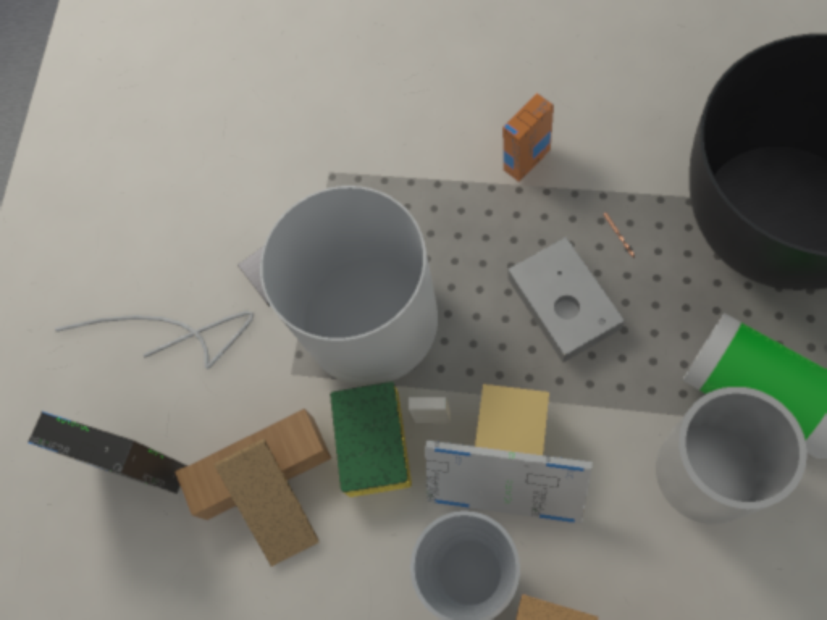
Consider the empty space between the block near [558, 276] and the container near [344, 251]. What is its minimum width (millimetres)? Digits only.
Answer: 71
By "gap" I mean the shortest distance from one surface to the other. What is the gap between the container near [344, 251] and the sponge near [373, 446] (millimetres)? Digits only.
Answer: 8
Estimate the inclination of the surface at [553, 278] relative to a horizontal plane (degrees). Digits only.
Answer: 2
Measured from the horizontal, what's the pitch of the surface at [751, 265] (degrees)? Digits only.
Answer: 80
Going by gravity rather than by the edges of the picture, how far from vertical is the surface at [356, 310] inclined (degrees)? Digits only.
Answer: 90
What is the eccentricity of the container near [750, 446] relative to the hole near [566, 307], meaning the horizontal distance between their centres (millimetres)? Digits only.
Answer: 181
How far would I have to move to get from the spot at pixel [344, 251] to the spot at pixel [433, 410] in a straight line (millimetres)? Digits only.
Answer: 182
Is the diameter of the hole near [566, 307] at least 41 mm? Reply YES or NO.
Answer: NO
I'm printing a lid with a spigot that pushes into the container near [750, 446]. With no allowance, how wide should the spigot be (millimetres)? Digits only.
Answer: 79
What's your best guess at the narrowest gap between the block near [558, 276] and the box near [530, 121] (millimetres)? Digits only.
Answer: 81
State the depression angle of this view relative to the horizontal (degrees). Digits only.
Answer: 69
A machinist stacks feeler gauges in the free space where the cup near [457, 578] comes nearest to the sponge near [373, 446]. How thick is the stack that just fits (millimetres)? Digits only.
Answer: 53
